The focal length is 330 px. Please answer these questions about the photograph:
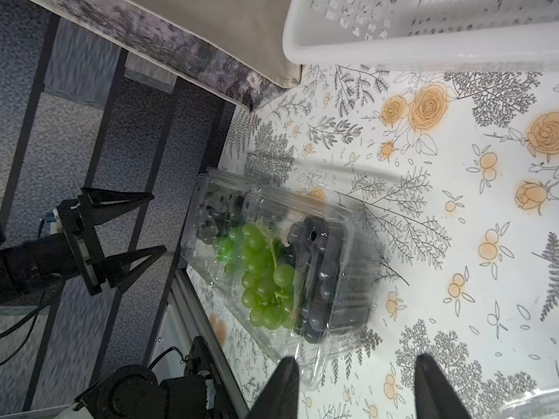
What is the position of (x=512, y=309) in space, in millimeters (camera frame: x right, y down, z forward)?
(146, 60, 182)

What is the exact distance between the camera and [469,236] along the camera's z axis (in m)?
0.212

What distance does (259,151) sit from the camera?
1.751ft

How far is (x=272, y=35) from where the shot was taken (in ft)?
1.538

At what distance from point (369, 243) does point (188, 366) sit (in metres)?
0.413

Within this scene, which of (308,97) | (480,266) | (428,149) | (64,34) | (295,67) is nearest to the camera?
(480,266)

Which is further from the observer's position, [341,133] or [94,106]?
[94,106]

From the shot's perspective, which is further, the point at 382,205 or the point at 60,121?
the point at 60,121

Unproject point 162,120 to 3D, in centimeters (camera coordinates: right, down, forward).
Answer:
(-21.7, -16.3, 68.8)

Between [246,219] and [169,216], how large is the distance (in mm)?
398

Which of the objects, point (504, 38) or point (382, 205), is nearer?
point (504, 38)

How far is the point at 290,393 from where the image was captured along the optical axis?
0.086 m

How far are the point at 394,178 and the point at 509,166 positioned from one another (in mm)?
102

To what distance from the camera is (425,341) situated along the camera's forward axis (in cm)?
23.2

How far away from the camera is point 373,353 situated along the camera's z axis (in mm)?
274

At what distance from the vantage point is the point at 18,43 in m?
0.578

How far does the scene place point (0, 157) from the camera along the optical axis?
2.010 feet

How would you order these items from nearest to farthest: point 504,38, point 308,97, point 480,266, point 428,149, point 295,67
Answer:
point 504,38, point 480,266, point 428,149, point 308,97, point 295,67

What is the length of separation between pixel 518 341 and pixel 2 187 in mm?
735

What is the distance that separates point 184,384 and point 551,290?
0.477 m

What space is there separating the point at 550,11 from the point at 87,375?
918 millimetres

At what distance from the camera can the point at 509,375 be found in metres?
0.179

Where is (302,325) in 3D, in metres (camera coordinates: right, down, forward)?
(0.022, 0.088, 0.274)
